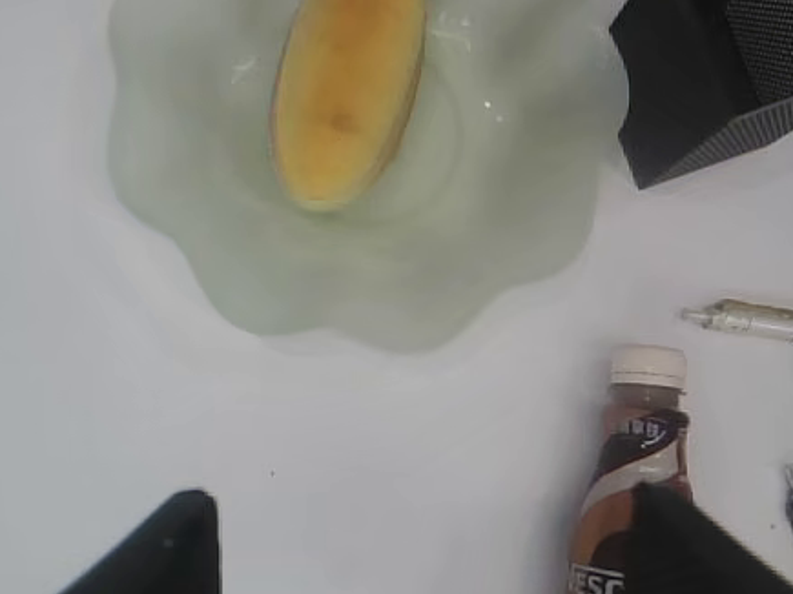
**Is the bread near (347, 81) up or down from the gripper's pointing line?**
Up

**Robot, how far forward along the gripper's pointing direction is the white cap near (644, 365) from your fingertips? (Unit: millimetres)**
Roughly 251 mm

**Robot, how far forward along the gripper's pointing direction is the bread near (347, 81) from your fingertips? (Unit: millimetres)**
Roughly 269 mm

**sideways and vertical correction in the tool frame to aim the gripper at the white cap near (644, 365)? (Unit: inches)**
3.8 in to the right; 3.3 in down

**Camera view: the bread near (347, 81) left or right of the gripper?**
Left

